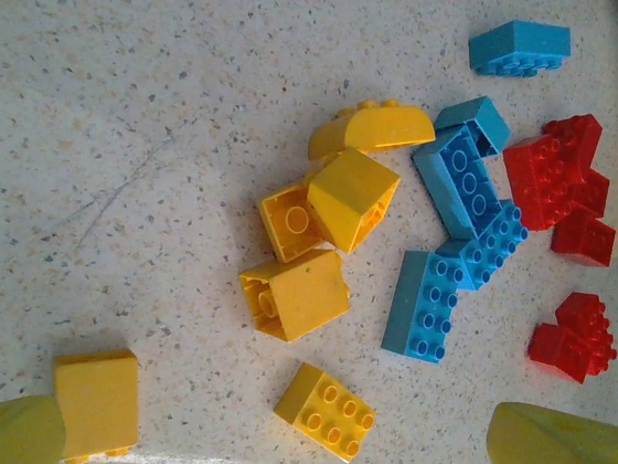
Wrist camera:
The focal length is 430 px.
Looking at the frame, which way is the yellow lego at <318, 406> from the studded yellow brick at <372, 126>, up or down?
Down
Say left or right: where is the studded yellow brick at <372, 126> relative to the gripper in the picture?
Right
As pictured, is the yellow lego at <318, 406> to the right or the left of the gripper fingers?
Right
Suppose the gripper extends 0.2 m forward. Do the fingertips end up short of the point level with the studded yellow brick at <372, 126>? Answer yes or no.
No
